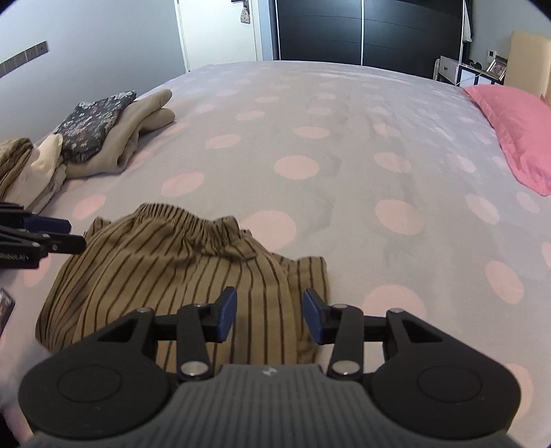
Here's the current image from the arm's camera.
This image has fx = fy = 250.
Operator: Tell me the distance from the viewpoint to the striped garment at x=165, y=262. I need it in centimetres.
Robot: About 22.2 centimetres.
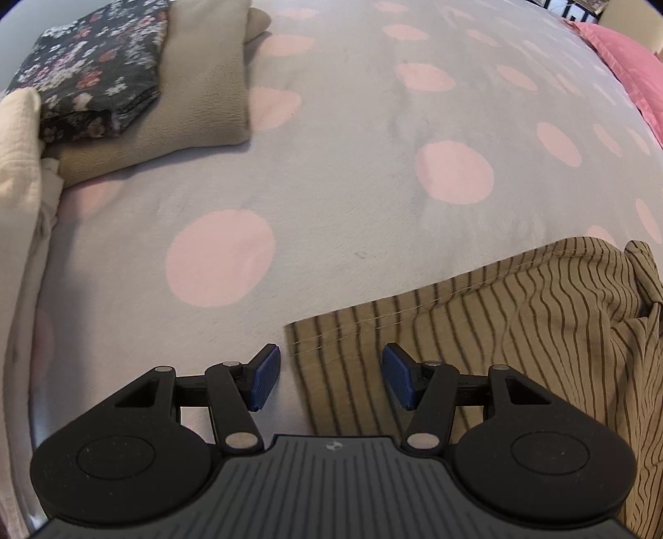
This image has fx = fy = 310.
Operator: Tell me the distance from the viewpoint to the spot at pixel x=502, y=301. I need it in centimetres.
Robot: About 17.7 centimetres.
